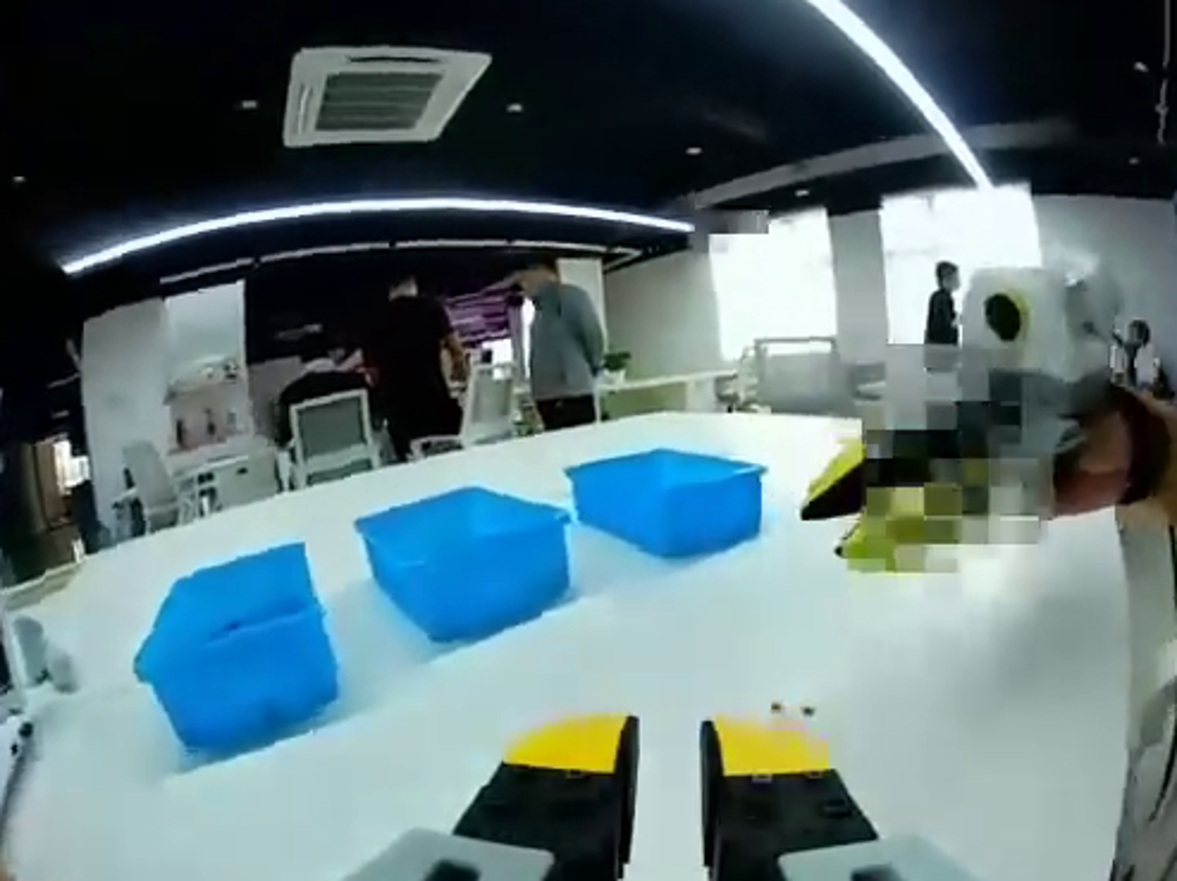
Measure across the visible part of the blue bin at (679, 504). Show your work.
Real span: about 17.5 cm
Edges: (575, 499), (761, 507)
Span in the image = sqrt((761 - 575)^2 + (507 - 499)^2) = 186 px
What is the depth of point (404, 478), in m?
0.828
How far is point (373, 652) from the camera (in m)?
0.268
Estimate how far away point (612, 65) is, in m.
1.962
